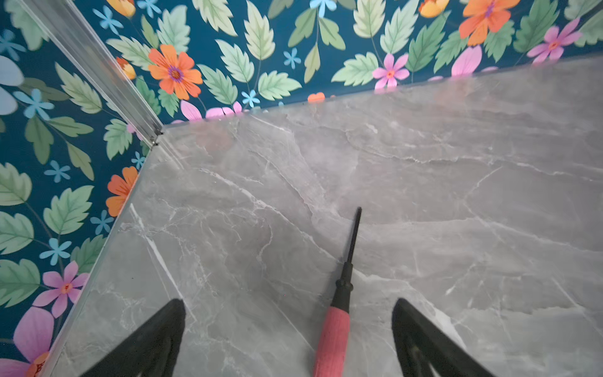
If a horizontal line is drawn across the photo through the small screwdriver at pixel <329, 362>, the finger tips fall above it.
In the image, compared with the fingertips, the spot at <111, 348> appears lower.
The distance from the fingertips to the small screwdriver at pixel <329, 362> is 11.0cm.
